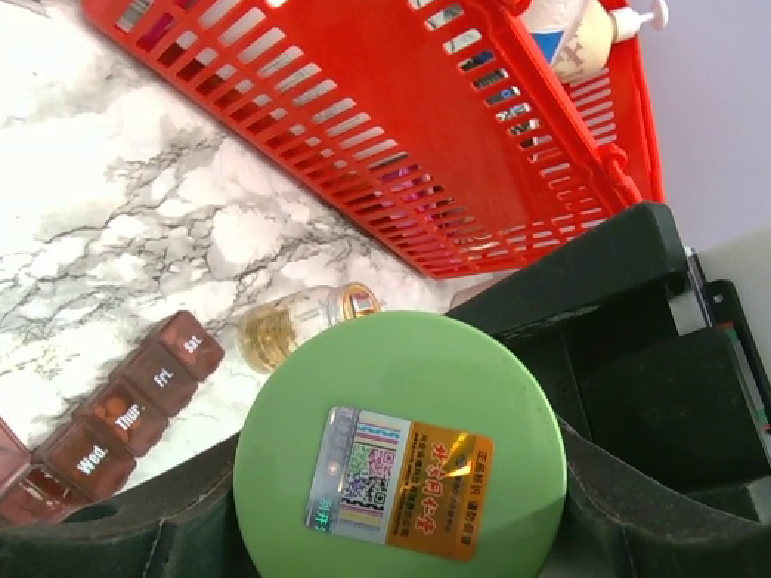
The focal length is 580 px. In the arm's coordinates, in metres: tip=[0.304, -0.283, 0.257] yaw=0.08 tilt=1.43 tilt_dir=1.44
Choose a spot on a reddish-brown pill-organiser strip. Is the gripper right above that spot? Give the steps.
Reddish-brown pill-organiser strip: at (84, 463)
Spot straight below the gripper: (29, 492)
Offset right in the image: about 0.019 m
Offset up in the image: about 0.017 m
Image right, in the arm's axes = (cos(yaw), sin(yaw)) = (cos(0.08), sin(0.08)) = (0.997, 0.080)
Image up, in the arm's axes = (-sin(yaw), cos(yaw)) = (-0.080, 0.997)
Move = offset right * image right + offset up * image up = 0.019 * (0.997, 0.080) + 0.017 * (-0.080, 0.997) = (0.018, 0.018) m
Goal = tip + move = (0.304, -0.283) + (0.018, 0.018) = (0.322, -0.265) m
Length of the move = sqrt(0.018^2 + 0.018^2) = 0.025 m
Lined up (within 0.02 m)? 0.025 >= 0.02, so no
